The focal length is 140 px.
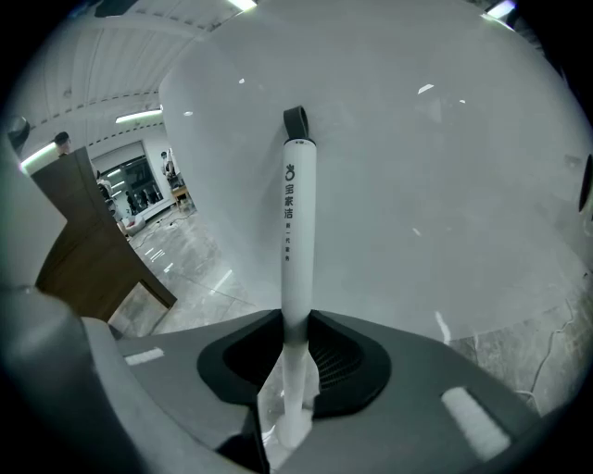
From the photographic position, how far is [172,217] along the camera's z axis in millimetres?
2130

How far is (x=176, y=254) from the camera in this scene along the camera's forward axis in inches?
34.68

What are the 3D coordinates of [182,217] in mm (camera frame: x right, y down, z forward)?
(-1789, -359, 1837)

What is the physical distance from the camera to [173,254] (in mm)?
894

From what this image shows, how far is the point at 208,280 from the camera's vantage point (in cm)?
58.8

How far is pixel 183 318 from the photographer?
0.43m

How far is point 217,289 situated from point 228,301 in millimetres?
103

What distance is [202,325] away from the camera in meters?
0.40

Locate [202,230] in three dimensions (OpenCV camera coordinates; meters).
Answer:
(-0.872, -0.090, 1.154)

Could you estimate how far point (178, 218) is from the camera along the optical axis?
1.90 metres

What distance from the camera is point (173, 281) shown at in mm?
623

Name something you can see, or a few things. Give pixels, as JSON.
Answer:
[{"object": "bathtub", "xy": [435, 185]}]
